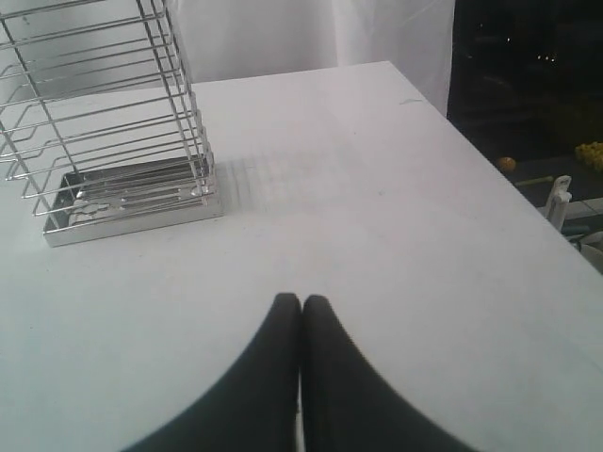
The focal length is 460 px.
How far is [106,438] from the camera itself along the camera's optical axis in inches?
10.64

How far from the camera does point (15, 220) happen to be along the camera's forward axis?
47.3 cm

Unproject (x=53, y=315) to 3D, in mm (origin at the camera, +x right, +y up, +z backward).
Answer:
(-188, -84, -356)

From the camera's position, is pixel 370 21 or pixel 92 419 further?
pixel 370 21

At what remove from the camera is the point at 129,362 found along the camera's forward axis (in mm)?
312

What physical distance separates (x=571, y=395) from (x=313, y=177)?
0.284m

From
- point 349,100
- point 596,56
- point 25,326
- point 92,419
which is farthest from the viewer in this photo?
point 596,56

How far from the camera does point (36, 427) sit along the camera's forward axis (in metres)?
0.281

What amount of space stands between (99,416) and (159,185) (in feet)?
0.821

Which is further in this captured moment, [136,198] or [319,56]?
[319,56]

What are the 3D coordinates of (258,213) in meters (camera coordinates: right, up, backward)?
(-0.039, -0.007, -0.431)

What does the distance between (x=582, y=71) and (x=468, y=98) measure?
47.8 centimetres

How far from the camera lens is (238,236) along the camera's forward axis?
407mm

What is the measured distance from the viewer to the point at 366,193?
43.4cm

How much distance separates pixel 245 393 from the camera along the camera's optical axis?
0.072 metres

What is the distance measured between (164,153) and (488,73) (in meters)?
2.154

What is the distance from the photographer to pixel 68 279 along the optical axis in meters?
0.390

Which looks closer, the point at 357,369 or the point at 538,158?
the point at 357,369

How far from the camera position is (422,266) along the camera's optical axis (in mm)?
349

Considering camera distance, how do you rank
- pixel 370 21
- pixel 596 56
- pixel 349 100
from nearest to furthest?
pixel 349 100 < pixel 370 21 < pixel 596 56

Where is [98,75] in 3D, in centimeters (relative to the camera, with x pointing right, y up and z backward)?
(-33.9, 21.9, -78.7)

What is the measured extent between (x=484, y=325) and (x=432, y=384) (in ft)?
0.188

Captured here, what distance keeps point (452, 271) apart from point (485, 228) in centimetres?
5.9
